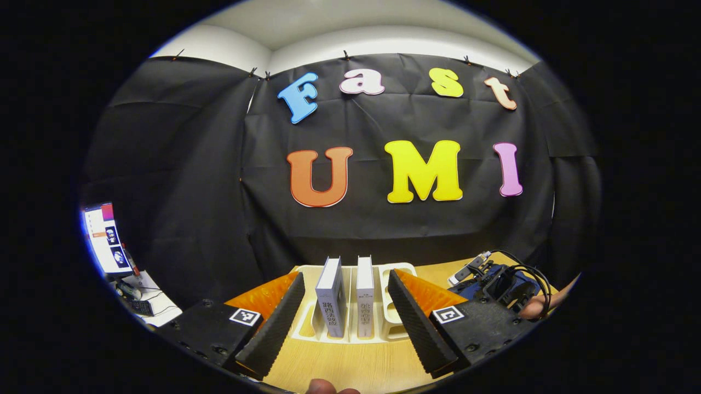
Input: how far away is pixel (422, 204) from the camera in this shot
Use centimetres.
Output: It's about 64.9 centimetres away.
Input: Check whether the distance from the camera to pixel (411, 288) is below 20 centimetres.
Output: yes
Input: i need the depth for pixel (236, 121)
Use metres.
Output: About 0.654 metres.
